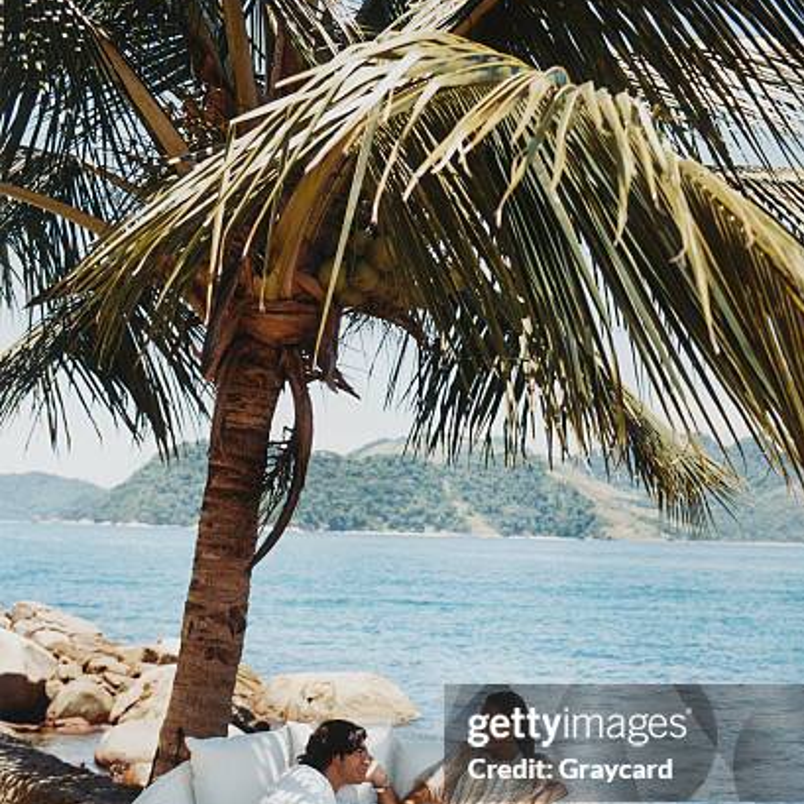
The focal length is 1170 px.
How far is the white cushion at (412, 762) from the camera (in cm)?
385.1
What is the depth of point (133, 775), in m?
9.172
